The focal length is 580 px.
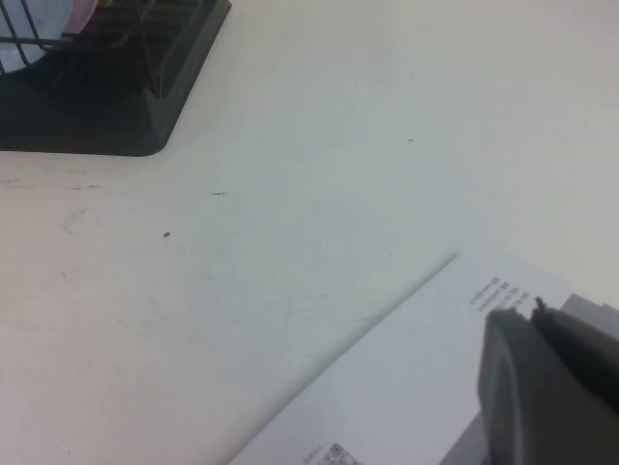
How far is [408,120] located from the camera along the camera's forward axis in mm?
444

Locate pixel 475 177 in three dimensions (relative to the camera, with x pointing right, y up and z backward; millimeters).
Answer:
(114, 40, -384)

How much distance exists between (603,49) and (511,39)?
81mm

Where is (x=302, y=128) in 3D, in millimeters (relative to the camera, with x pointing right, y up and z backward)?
(0, 83, -437)

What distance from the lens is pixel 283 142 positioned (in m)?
0.421

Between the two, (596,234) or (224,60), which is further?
(224,60)

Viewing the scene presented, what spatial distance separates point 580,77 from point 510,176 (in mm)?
176

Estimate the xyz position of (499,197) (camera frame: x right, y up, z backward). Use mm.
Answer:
(124, 26, -368)

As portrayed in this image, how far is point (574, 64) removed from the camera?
51.4cm

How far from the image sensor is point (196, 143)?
0.422 meters

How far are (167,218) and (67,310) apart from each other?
8.4 centimetres

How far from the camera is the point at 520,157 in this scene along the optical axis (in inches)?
15.83

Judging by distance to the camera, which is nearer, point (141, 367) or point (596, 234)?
point (141, 367)

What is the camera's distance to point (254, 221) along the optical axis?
35.2 centimetres

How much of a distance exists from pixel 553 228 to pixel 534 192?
3.6cm

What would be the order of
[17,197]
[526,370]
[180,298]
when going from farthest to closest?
[17,197], [180,298], [526,370]

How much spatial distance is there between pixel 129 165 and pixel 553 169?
0.937 feet

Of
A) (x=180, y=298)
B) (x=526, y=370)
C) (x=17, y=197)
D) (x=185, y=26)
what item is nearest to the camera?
(x=526, y=370)

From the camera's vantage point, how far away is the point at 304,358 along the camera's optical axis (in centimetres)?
27.2

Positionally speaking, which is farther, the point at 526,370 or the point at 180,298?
the point at 180,298

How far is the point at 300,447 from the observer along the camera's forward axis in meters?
0.236

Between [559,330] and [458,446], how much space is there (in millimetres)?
151

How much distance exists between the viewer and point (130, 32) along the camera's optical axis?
43.3 centimetres
